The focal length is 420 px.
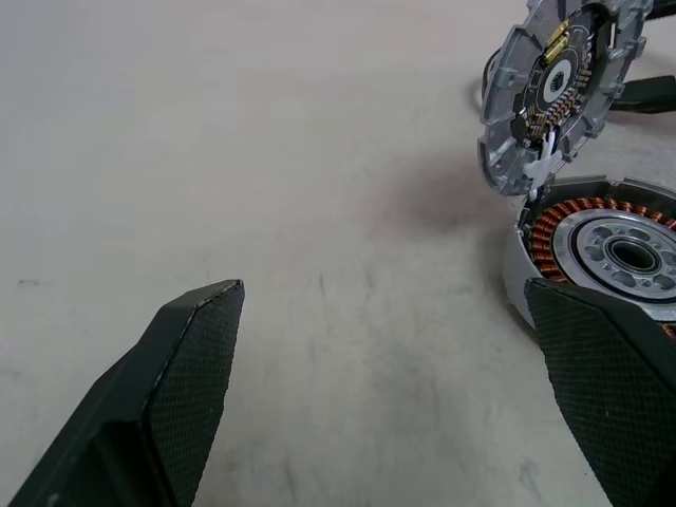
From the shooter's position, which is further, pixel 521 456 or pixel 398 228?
pixel 398 228

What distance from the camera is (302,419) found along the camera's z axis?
5.70 inches

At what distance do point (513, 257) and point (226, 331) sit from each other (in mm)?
125

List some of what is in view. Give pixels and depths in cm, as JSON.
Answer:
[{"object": "housing", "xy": [623, 247], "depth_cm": 16.9}, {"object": "lid", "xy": [555, 85], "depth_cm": 15.5}]

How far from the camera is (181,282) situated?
183 millimetres

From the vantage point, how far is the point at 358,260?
0.638ft

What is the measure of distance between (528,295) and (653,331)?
1.34 inches

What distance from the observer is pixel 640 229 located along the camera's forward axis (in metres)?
0.174

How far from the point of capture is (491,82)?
133 mm

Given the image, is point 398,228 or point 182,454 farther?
point 398,228

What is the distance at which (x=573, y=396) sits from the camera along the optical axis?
0.274ft

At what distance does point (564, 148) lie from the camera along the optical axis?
0.180m

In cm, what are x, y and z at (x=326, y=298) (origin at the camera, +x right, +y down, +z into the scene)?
(-0.5, 1.8, 18.0)

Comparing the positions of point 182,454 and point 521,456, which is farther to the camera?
point 521,456

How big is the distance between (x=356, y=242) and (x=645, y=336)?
0.468 ft

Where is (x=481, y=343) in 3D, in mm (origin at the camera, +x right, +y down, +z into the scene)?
(56, 35, 166)

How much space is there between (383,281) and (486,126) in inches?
3.07

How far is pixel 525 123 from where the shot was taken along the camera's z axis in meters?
0.156
